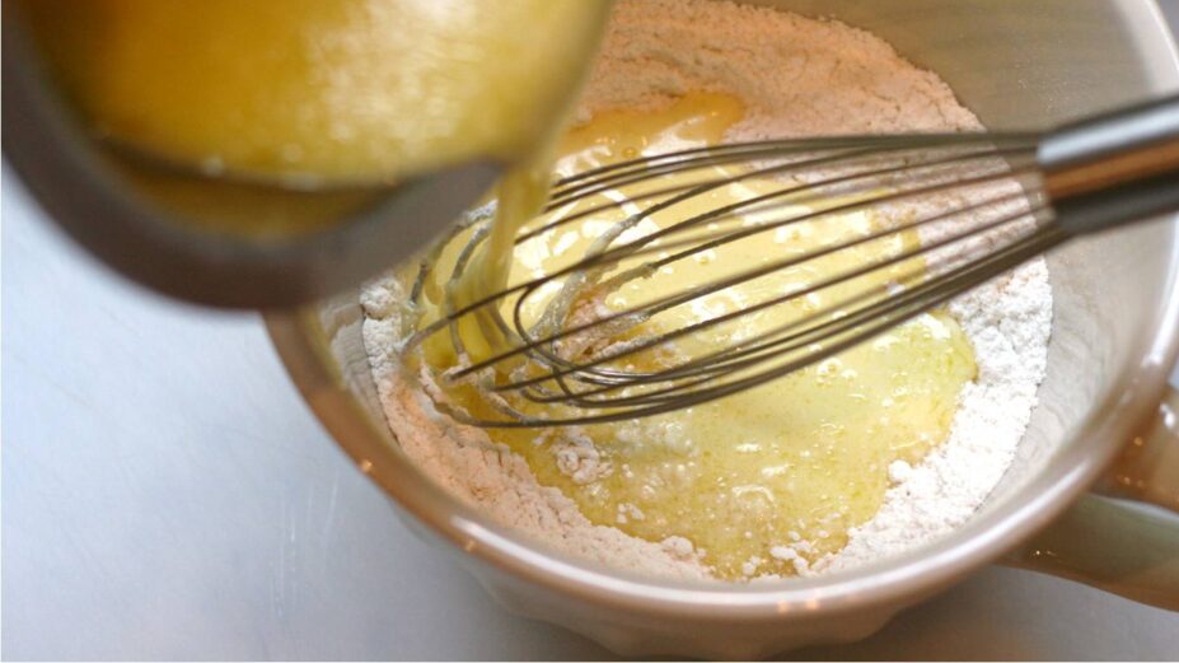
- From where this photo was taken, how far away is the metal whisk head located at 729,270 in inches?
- 17.5 in.
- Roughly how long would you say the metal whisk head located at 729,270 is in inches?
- I'd put the metal whisk head located at 729,270 at 5.7 in.
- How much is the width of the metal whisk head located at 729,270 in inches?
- That'd be about 2.1 in.
